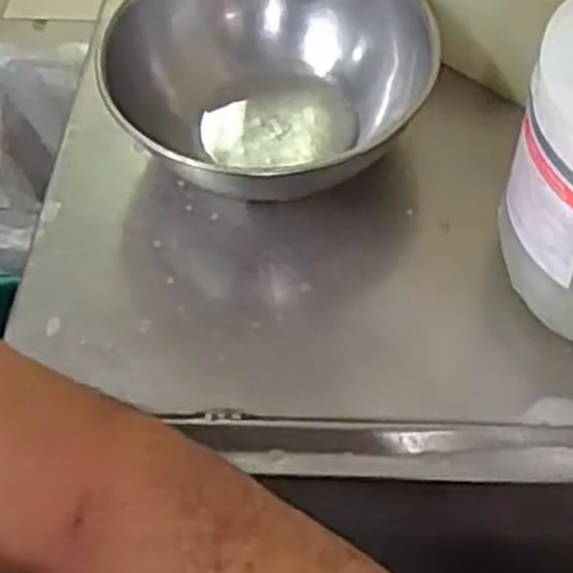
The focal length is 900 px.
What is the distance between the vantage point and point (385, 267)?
1.905ft

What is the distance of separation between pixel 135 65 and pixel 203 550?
37.5cm

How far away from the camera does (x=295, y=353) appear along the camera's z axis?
54.8 cm

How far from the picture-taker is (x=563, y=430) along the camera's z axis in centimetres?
51.5

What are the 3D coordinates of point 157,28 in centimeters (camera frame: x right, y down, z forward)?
(-9.0, -17.8, 60.3)

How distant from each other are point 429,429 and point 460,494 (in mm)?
41

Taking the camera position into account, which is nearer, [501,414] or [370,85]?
[501,414]

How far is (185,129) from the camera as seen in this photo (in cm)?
63.1

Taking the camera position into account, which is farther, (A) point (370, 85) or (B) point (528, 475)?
(A) point (370, 85)

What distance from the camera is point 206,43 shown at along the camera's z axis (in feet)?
1.998

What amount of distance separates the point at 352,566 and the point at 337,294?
8.78 inches

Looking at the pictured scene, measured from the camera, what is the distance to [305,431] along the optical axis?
523mm

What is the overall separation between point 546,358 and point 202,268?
21.9cm

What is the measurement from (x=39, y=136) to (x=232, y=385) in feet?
2.483

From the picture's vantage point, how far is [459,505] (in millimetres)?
546

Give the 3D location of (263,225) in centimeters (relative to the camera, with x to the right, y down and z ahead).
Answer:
(-1.5, -4.1, 59.4)

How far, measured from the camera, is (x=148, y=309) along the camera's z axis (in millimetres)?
570

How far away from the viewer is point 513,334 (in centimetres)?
55.3

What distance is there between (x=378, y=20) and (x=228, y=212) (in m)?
0.174

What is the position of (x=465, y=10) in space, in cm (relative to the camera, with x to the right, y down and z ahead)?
(12.6, -19.3, 60.5)
